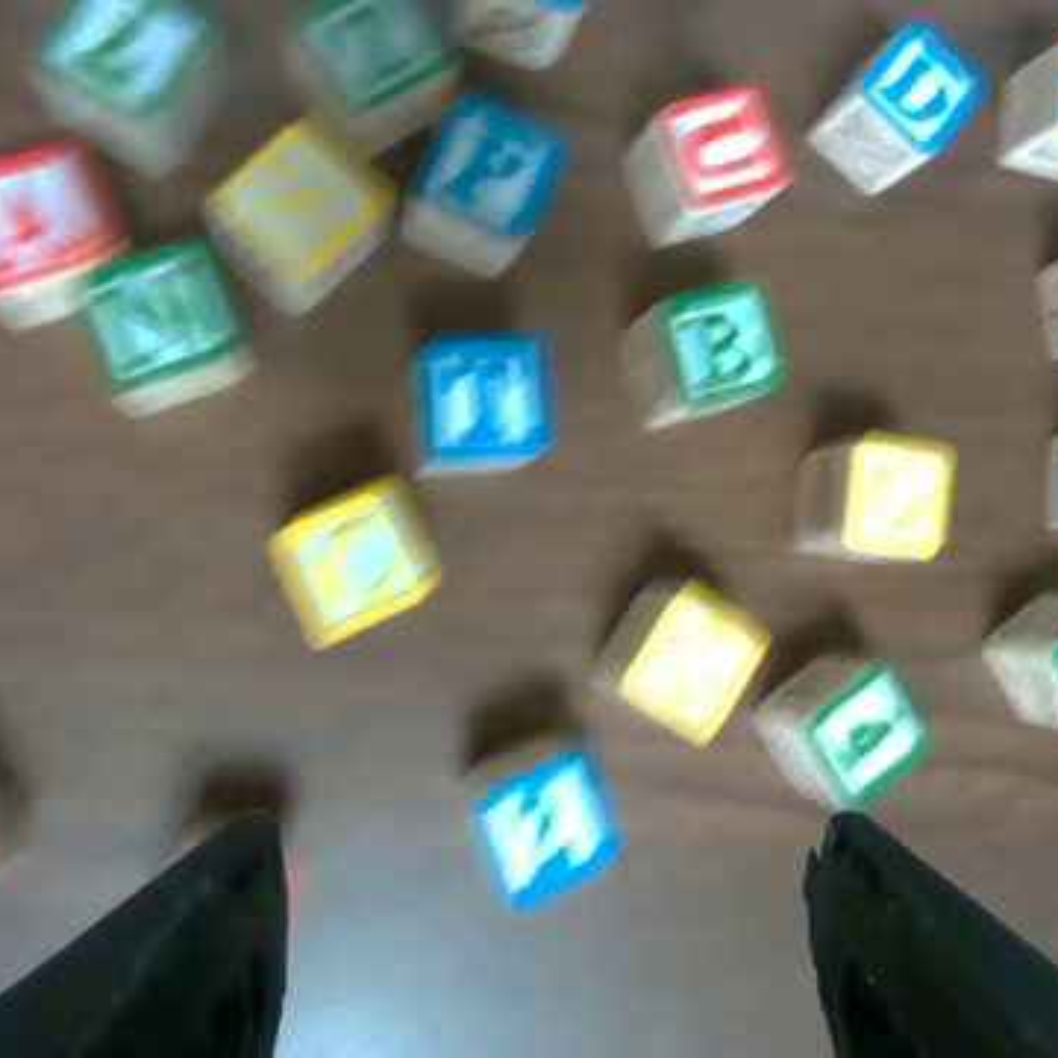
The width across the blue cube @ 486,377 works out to 3.4 cm.
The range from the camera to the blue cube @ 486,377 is 24.0 cm.
